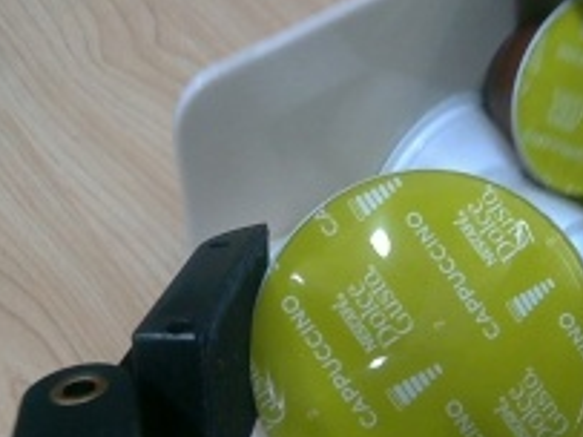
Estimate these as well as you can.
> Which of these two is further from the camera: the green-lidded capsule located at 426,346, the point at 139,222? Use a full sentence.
When the green-lidded capsule located at 426,346 and the point at 139,222 are compared by camera distance, the farther is the point at 139,222.
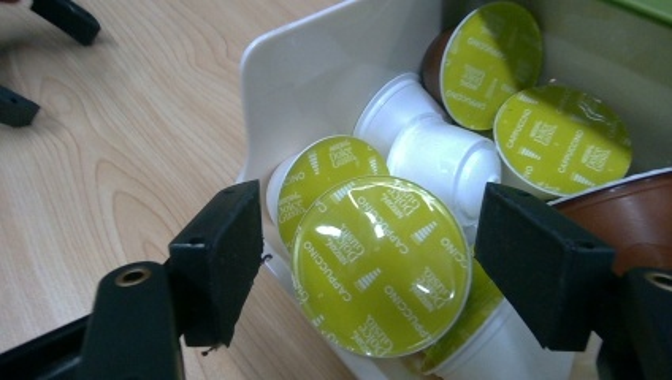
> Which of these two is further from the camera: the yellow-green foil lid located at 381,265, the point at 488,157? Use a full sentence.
When the yellow-green foil lid located at 381,265 and the point at 488,157 are compared by camera distance, the farther is the point at 488,157.
